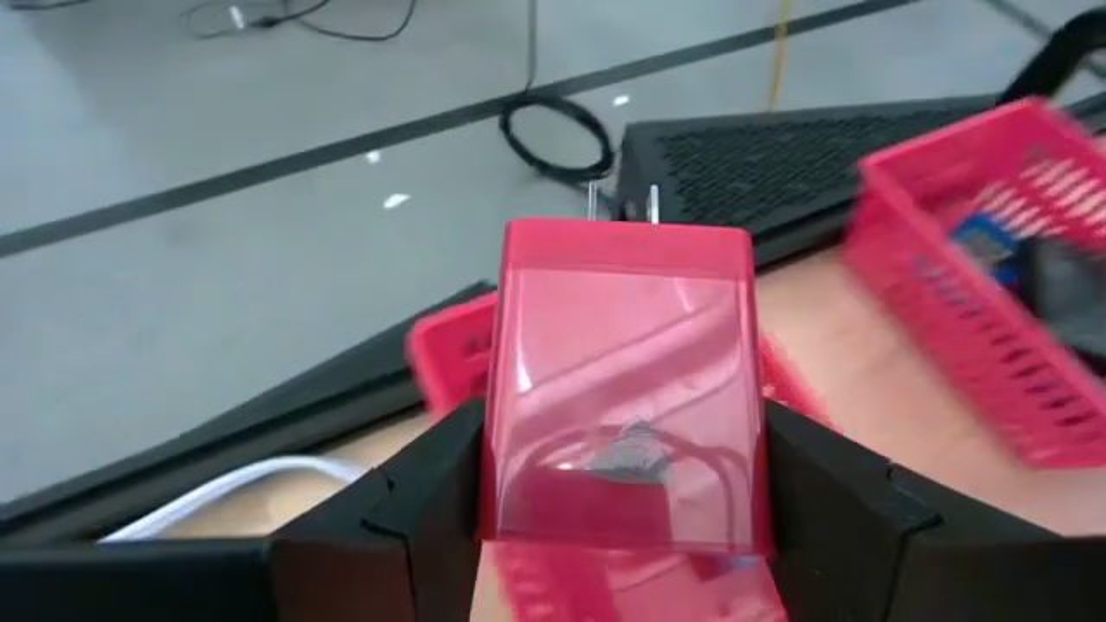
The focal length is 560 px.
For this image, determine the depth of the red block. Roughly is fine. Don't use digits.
nine centimetres
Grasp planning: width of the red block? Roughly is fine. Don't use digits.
five centimetres
